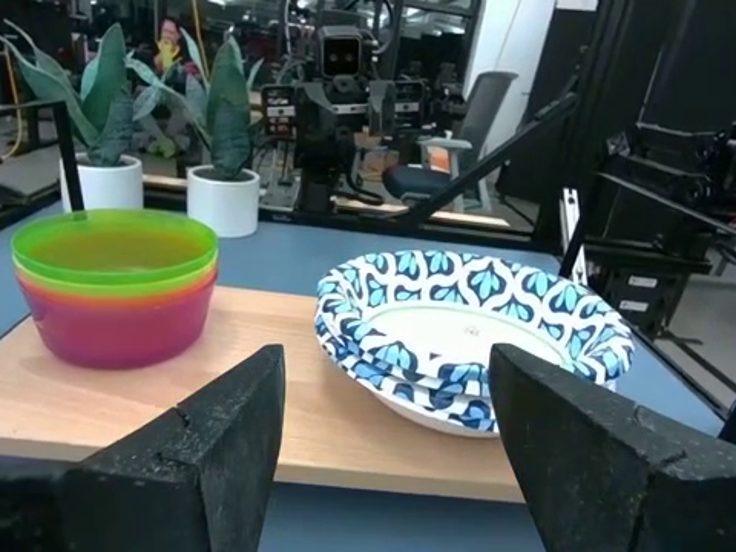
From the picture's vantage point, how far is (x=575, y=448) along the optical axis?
0.247 ft

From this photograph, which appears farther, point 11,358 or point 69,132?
point 69,132

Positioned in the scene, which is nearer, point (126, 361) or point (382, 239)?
point (126, 361)

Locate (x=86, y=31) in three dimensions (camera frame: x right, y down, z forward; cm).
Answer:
(-197.7, -171.9, 337.6)

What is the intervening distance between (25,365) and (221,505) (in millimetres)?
286

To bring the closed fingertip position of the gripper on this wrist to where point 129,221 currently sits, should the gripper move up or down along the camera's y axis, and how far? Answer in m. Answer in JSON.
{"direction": "up", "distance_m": 0.060}

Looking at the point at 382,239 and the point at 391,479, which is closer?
the point at 391,479

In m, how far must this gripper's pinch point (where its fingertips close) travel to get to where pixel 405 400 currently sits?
0.145

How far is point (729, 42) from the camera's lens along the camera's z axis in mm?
2830

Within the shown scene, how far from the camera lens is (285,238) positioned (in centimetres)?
68.6

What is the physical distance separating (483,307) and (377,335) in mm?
142

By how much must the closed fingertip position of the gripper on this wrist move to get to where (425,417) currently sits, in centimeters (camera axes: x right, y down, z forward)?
(2.4, 5.1, 14.2)

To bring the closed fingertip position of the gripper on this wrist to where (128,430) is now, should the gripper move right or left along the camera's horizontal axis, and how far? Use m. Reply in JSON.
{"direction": "left", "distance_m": 0.129}

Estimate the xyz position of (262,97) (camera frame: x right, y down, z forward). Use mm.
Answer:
(-122, -207, 571)

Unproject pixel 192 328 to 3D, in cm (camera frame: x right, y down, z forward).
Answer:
(-11.4, 3.4, 31.6)

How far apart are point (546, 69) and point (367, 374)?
432.0 cm

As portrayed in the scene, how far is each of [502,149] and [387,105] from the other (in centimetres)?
26.0

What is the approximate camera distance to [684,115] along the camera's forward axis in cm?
298.5

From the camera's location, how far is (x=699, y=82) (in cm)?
292.0

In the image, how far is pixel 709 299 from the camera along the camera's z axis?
3.401 meters

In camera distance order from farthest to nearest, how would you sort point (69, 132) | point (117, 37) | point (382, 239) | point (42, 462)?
point (382, 239), point (117, 37), point (69, 132), point (42, 462)

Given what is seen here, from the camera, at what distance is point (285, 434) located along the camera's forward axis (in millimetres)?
266

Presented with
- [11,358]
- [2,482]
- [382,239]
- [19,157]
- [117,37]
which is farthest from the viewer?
[19,157]

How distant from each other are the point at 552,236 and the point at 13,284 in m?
0.720

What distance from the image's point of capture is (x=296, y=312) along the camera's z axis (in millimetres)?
399

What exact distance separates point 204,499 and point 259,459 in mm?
23

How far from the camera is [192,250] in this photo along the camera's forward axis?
0.344m
